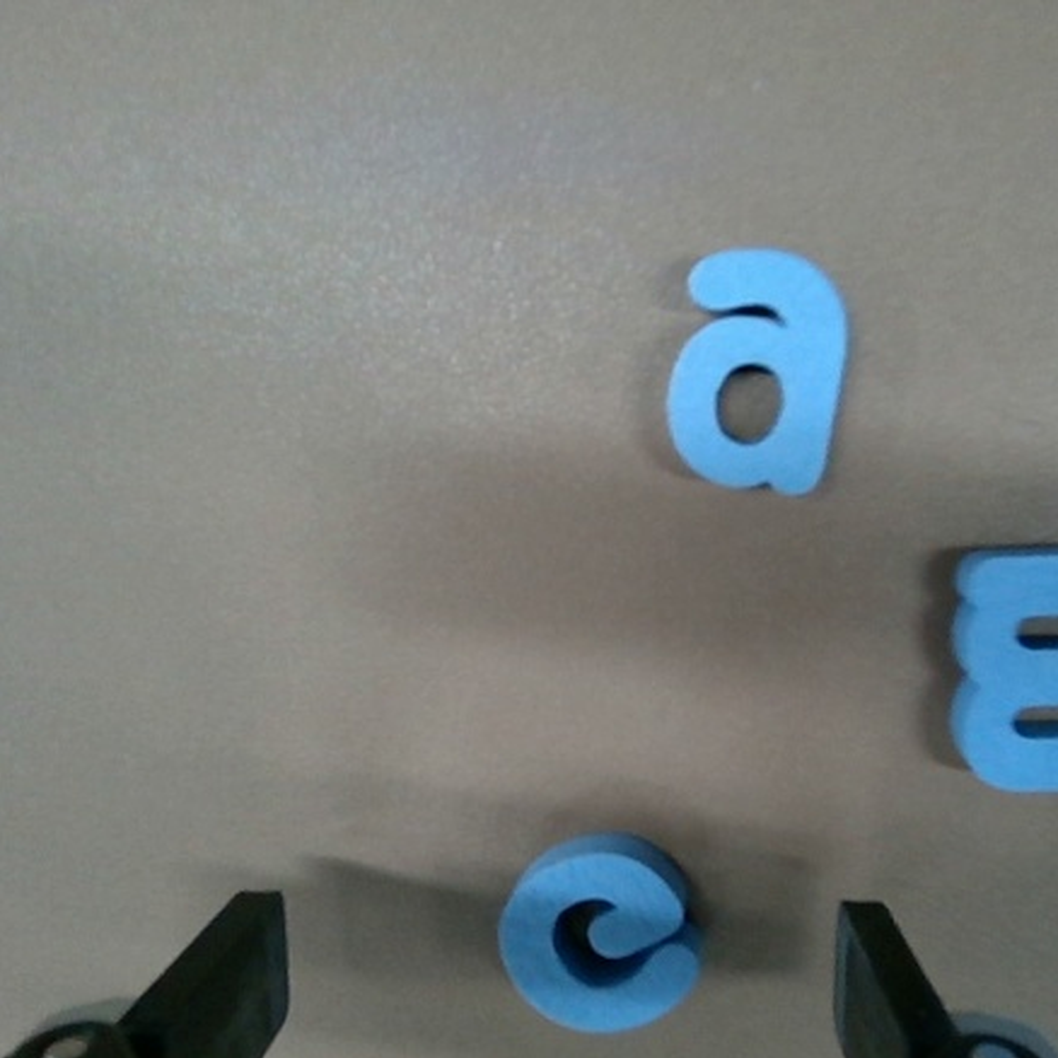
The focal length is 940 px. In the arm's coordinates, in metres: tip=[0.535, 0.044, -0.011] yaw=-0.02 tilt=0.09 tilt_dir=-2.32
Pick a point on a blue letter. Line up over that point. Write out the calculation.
Blue letter: at (798, 344)
Where the gripper would land: (562, 944)
Error right in the picture ≈ 0.037 m
Error up in the picture ≈ 0.101 m
Picture right, in the arm's axes = (cos(yaw), sin(yaw)) = (cos(-0.02), sin(-0.02)) = (1.000, -0.020)
Picture up, in the arm's axes = (-sin(yaw), cos(yaw)) = (0.020, 1.000)
Move = error right × picture right + error up × picture up = 0.037 × (1.000, -0.020) + 0.101 × (0.020, 1.000) = (0.039, 0.100) m
Goal = tip + move = (0.535, 0.044) + (0.039, 0.100) = (0.574, 0.144) m
Length of the move = √(0.039² + 0.100²) = 0.107 m
Lined up before moving (within 0.02 m)? 0.107 ≥ 0.02, so no
